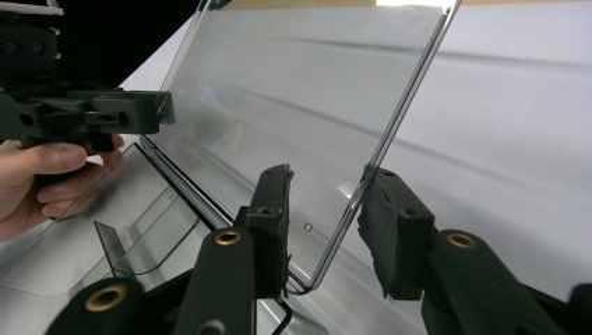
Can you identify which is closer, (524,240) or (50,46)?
(524,240)

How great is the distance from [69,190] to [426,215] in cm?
26.0

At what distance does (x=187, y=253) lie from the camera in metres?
0.191

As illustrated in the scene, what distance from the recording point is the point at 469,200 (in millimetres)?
132

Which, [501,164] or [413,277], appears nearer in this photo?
[413,277]

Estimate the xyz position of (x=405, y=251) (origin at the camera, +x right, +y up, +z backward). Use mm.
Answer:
(25, -20, -70)

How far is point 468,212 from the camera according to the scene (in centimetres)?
12.9

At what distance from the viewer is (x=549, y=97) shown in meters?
0.143

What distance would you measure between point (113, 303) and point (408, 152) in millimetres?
145

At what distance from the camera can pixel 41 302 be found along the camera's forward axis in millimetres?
235

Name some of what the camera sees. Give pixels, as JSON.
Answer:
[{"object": "lid", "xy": [300, 119]}]

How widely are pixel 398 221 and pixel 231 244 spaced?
3.8cm

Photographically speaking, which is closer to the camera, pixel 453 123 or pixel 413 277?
pixel 413 277

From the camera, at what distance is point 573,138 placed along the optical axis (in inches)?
5.02

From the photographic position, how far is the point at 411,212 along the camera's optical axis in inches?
2.83

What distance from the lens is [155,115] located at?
0.208 metres

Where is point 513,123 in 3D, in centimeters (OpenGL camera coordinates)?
(10.4, 2.1, -14.4)

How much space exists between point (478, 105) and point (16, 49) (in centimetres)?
30.8
